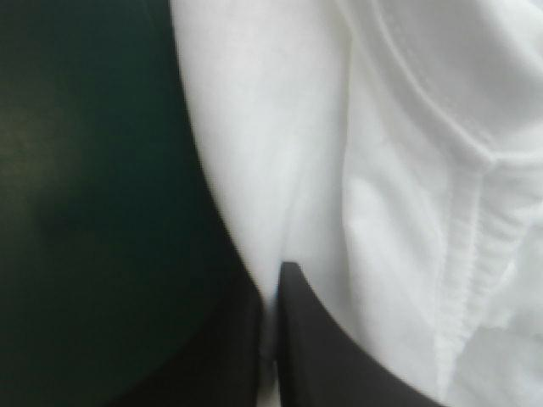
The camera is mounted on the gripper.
Looking at this photo, what's the depth of the T-shirt @ <340, 170> in cm? Answer in JSON.
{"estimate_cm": 12.4}
Next: point <215, 321> or point <276, 309>, which is closer to the camera? Answer in JSON.
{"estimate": "point <215, 321>"}
What depth does the camera see point <402, 209> at in cm? Answer in JSON.
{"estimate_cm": 12.9}
